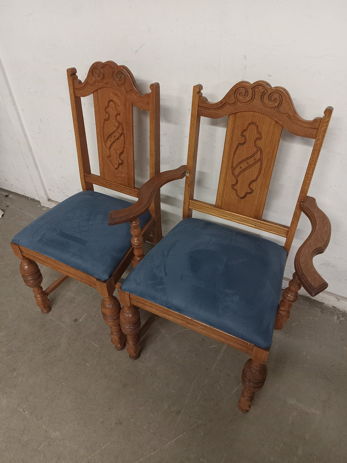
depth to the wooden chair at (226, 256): 4.6ft.
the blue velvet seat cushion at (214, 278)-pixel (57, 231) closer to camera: The blue velvet seat cushion at (214, 278).
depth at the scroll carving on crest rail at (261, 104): 4.4ft.
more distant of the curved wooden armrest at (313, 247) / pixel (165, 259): Pixel (165, 259).
